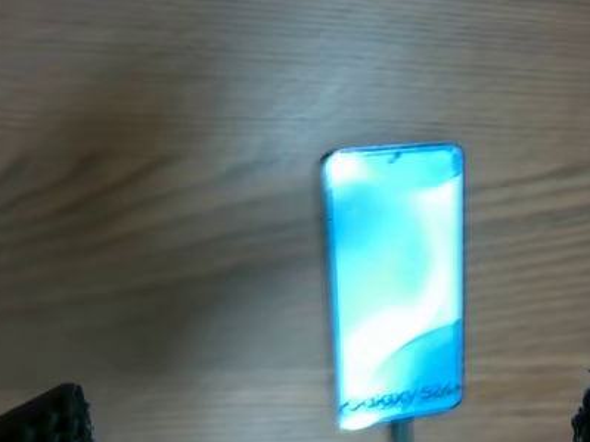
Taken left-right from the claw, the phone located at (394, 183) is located 3.9 cm to the right.
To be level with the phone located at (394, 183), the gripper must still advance 16.8 cm.
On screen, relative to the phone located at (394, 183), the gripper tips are lower.
